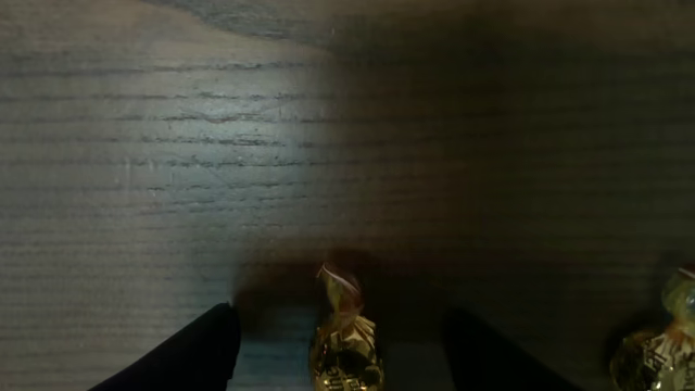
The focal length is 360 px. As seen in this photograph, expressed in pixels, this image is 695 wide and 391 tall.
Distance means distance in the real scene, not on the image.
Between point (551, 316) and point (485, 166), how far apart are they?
0.047 m

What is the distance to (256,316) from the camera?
98 mm

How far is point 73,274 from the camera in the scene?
0.316 ft

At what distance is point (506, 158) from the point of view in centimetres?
8.9

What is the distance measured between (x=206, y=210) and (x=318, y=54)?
0.048 metres

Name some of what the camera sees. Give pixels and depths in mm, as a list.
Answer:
- gold candy [345,353]: 84 mm

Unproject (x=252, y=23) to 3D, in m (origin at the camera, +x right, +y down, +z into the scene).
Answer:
(-0.022, -0.041, 0.083)

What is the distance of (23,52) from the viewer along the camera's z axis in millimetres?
85

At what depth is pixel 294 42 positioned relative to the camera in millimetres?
83

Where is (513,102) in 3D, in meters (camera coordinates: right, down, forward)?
(0.041, -0.023, 0.086)

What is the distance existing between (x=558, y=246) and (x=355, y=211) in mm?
54

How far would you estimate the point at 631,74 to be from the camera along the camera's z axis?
0.277ft

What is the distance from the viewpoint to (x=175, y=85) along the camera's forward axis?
0.281 ft

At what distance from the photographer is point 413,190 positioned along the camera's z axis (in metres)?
0.091

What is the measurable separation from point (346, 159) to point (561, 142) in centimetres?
5.4
